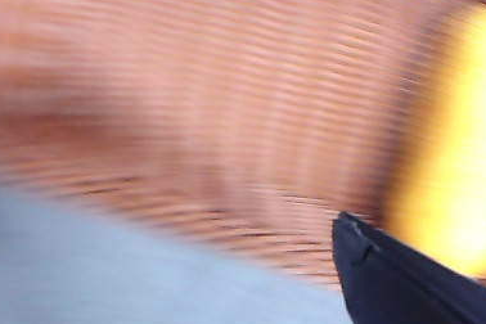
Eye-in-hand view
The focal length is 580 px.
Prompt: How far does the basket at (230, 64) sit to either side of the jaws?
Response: 40 millimeters to the right, approximately.

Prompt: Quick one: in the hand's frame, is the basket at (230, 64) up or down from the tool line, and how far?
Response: Move 21 millimeters down.

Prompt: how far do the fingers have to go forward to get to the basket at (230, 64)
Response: Around 221 millimeters to go.

